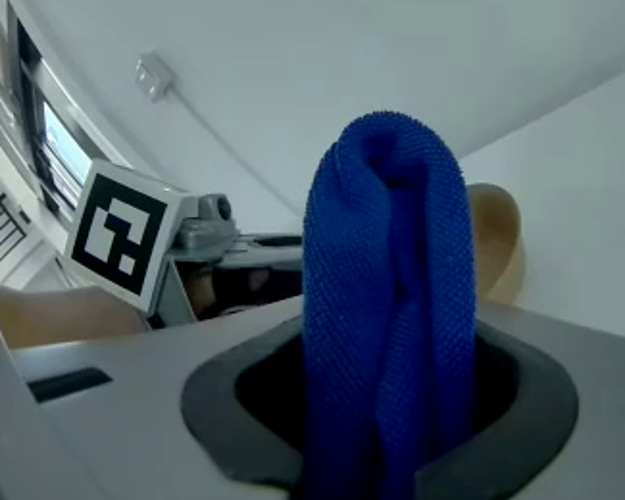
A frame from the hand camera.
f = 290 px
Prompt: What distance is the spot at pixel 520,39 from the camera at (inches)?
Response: 9.9

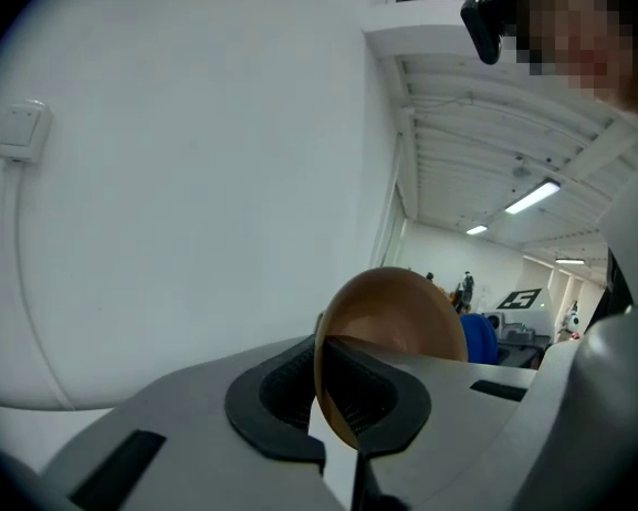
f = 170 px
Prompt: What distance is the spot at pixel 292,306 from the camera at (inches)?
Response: 28.7

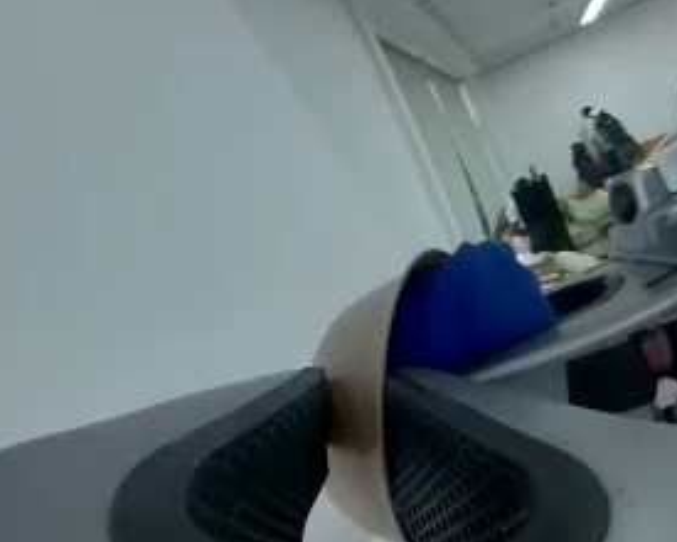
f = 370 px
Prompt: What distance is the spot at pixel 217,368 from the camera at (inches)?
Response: 23.6

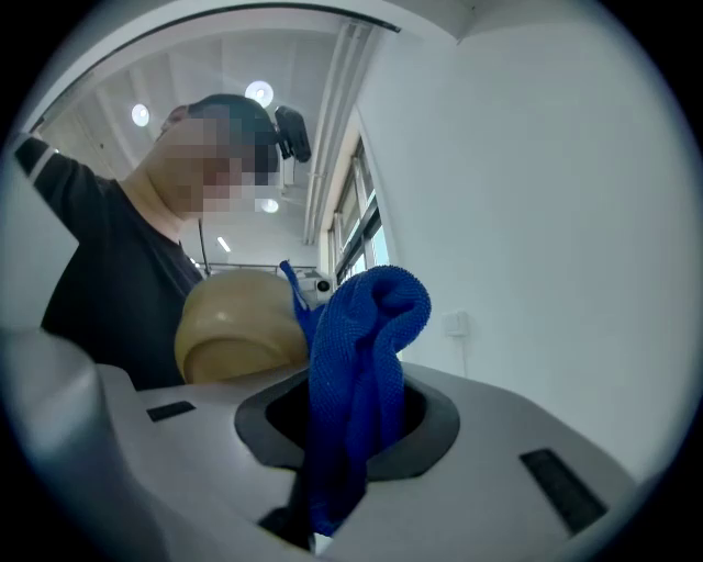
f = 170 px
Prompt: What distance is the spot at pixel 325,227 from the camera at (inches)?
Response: 199.1

